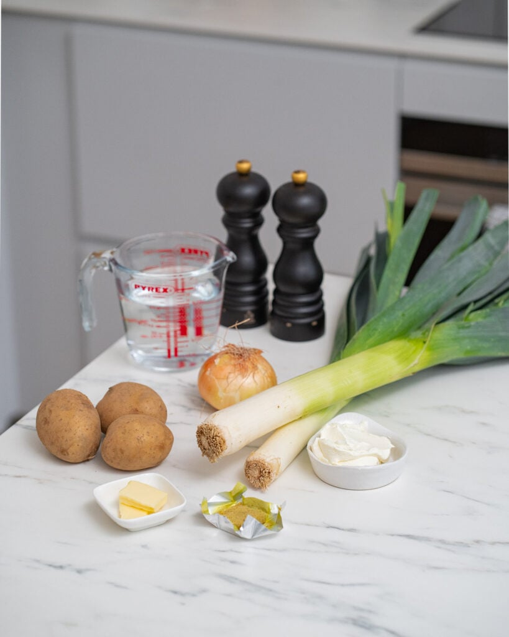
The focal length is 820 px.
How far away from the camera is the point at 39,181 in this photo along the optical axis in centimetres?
256

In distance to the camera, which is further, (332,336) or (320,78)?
(320,78)

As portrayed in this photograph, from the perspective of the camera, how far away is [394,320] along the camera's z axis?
45.5 inches

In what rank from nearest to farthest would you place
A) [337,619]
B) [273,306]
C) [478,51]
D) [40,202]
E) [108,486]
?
[337,619]
[108,486]
[273,306]
[478,51]
[40,202]

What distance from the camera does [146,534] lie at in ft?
2.78

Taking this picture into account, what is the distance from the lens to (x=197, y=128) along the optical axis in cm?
233

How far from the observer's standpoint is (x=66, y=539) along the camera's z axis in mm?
835

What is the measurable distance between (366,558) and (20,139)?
206cm

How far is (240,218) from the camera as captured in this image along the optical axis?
1265 mm

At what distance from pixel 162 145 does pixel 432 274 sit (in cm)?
129

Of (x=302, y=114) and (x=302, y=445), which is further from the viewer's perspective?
(x=302, y=114)

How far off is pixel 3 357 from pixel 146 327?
169 centimetres

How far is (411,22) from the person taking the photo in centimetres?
223

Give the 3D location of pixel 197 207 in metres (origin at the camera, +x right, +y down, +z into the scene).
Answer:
(-0.17, -0.33, 2.42)

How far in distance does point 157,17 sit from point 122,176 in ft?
1.55

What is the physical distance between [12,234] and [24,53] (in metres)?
0.57

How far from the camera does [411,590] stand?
0.78m

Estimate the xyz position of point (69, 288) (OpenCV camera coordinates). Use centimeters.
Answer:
(-59, -10, 264)

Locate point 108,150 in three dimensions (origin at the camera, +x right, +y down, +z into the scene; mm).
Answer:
(-436, -502, 2451)

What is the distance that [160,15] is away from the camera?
229 centimetres

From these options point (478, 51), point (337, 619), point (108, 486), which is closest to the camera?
point (337, 619)

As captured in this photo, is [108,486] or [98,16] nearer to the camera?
[108,486]

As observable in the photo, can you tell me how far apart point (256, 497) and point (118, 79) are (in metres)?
1.76
